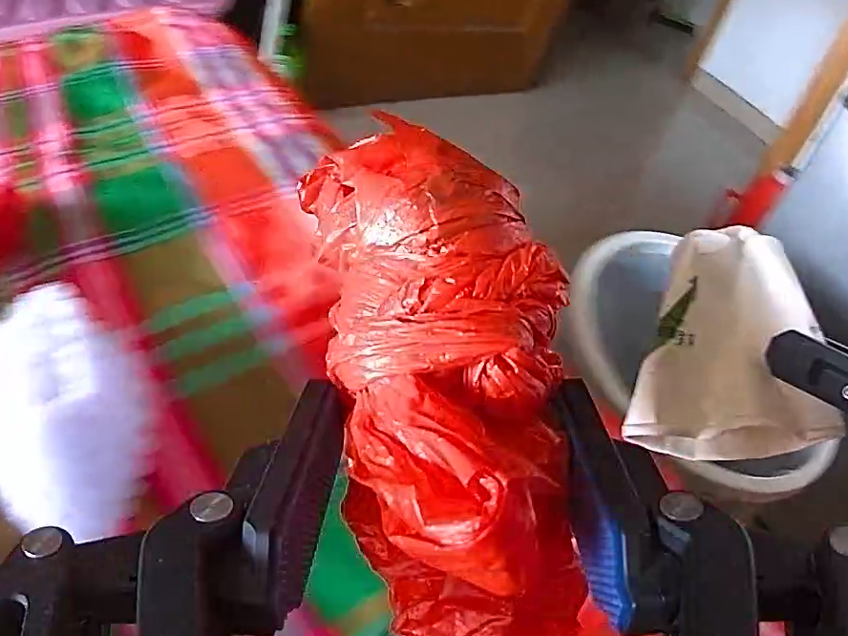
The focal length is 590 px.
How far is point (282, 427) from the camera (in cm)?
21.1
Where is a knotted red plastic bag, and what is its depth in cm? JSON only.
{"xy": [456, 414], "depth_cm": 9.2}
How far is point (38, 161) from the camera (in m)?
0.267
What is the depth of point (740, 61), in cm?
230.6
